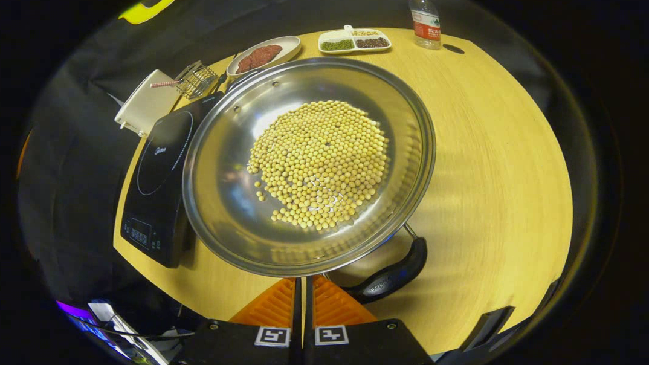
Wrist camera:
Query: How far is pixel (178, 124) to pixel (275, 197)? I need it in mm.
Result: Just about 296 millimetres.
Query: How far is pixel (435, 312) to pixel (448, 154)? I need it in mm.
Result: Just about 211 millimetres.
Query: How far is pixel (367, 333) to pixel (460, 263)? I need it in mm.
Result: Just about 168 millimetres.
Query: Which of the two, pixel (445, 177) or pixel (178, 124), is further from the camera?
Result: The more distant is pixel (178, 124).
